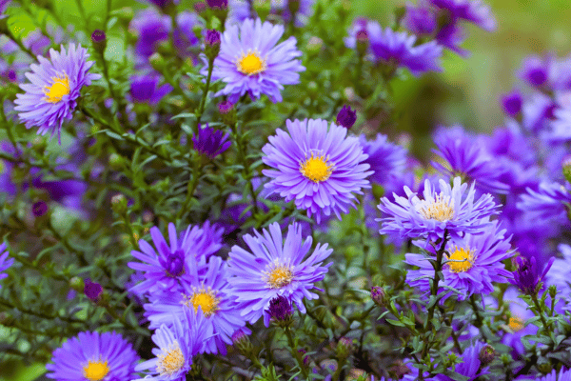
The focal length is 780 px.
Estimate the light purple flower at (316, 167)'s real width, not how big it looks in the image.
3.4 cm
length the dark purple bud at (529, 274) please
1.3 cm
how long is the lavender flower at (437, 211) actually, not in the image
3.4 cm
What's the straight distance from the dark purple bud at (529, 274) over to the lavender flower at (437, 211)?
3.3 cm
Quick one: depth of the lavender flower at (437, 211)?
22.5 cm
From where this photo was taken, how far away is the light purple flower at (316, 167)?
24.5 cm
